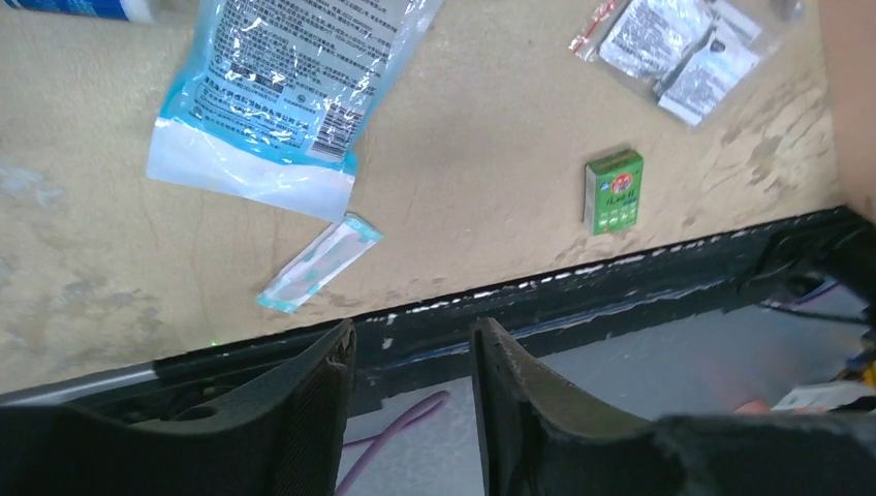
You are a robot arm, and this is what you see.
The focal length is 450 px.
[request] Looking down from my wrist, is the packet @ (x=296, y=62) off to my left? (Y/N)
[reply] Y
[request] How deep is the packet @ (x=296, y=62) relative to the fingertips, in the gripper's pointing direction?
[reply] 0.105 m more.
